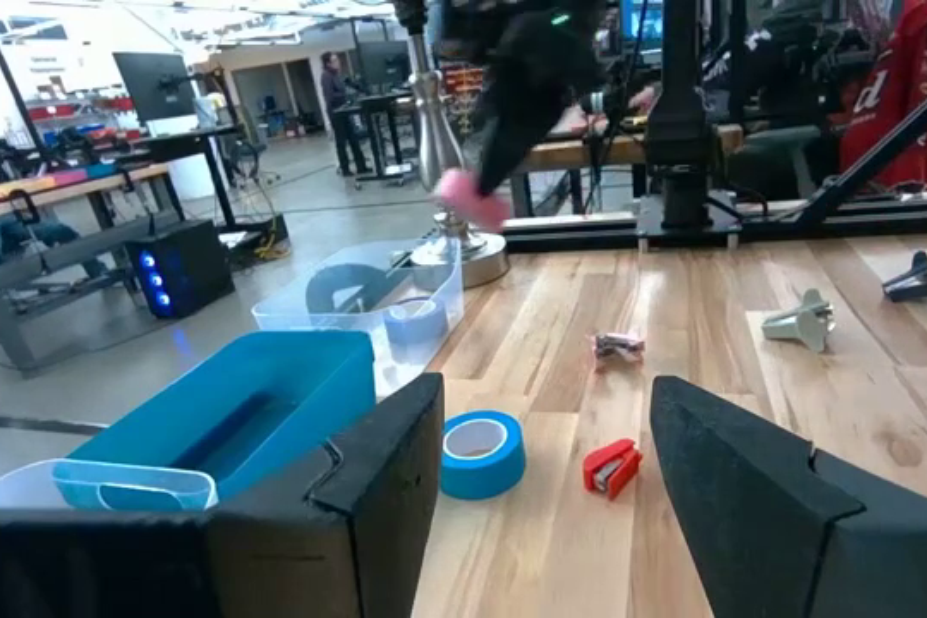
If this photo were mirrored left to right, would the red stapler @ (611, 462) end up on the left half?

yes

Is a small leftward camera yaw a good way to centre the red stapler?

no

